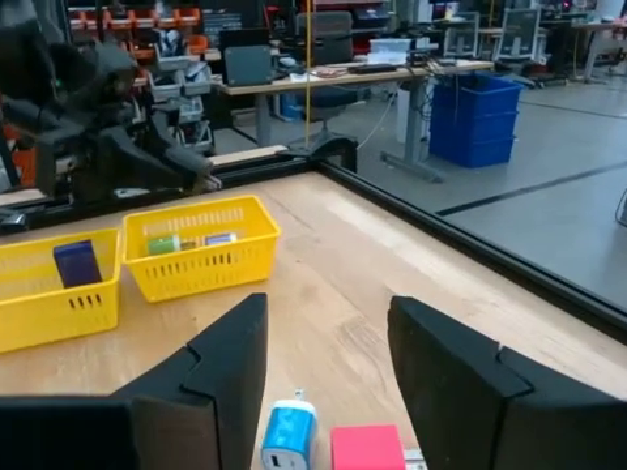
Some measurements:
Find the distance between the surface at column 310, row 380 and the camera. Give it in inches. I'd estimate 12.6 in.
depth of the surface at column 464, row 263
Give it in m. Approximately 0.470 m.
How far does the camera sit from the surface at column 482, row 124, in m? That's 3.015 m.
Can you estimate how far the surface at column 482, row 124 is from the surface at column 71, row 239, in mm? Around 3060 mm.
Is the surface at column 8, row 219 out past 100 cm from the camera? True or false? False
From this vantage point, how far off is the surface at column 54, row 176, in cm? It's about 32.4 cm away.
